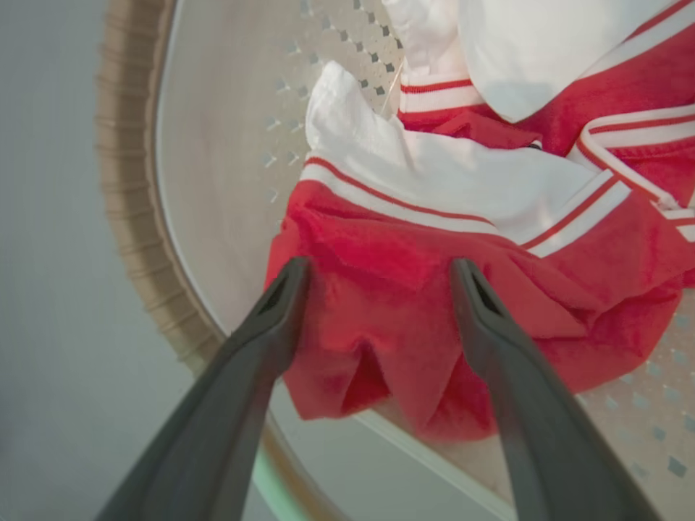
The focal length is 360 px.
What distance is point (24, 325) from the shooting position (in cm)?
42.9

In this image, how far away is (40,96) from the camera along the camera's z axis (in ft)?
1.007

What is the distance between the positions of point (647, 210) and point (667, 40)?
0.287ft

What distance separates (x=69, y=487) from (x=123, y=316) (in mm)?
368

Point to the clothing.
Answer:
(407, 311)

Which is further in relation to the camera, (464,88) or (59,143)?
(59,143)

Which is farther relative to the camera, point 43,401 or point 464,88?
point 43,401

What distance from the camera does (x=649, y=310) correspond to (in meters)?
0.152

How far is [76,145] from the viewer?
31.2cm

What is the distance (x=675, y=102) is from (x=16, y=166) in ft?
1.703

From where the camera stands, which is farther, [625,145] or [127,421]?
[127,421]

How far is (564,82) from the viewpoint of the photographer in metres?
0.176

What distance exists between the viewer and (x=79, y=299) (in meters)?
0.379

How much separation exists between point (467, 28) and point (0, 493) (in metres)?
0.677

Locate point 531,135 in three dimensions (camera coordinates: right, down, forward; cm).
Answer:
(10.1, -6.9, 18.6)

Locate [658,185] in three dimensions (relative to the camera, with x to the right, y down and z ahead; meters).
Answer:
(0.166, -0.040, 0.174)

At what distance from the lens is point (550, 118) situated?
184 millimetres

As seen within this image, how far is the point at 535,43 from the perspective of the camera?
17.1 cm
